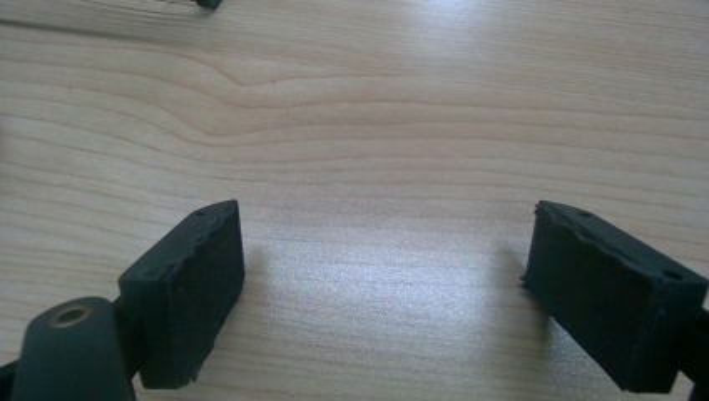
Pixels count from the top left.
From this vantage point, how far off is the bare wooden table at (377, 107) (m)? 0.134
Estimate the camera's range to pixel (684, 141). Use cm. 12.6
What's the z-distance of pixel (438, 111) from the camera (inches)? 5.2
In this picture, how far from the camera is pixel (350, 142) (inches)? 5.0
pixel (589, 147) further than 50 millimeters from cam Yes.
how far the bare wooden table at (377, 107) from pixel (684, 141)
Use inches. 4.3
